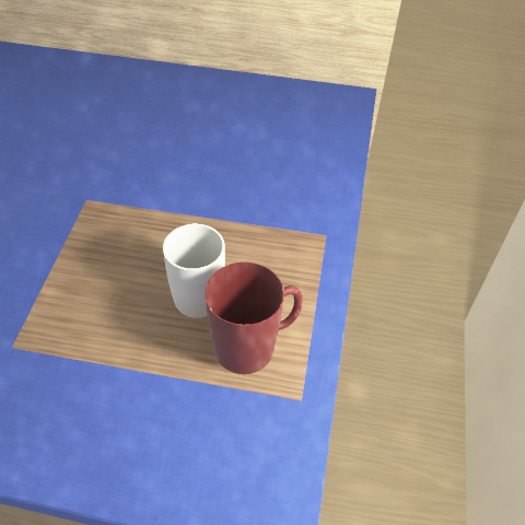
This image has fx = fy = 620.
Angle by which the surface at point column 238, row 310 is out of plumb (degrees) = 5°
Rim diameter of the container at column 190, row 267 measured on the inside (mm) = 67 mm
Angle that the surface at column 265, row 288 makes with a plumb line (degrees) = 2°
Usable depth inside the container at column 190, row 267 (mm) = 99 mm
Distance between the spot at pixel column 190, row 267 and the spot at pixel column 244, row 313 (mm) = 96 mm
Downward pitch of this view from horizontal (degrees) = 50°
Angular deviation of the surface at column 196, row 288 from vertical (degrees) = 1°
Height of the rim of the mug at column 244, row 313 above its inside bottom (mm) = 110 mm
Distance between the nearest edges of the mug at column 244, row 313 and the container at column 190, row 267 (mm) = 17 mm
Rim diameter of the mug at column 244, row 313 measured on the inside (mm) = 83 mm
